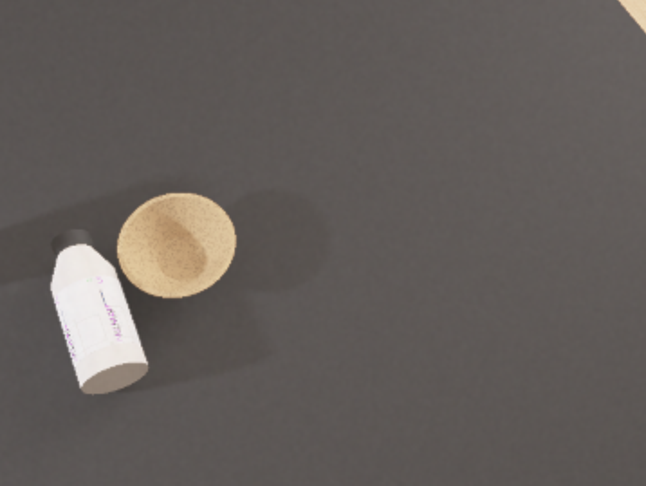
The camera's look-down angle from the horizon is 63 degrees.
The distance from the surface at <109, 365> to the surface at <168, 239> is 12.5cm.
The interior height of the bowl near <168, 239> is 2.4cm.
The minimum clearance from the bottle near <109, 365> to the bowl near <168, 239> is 0.7cm.
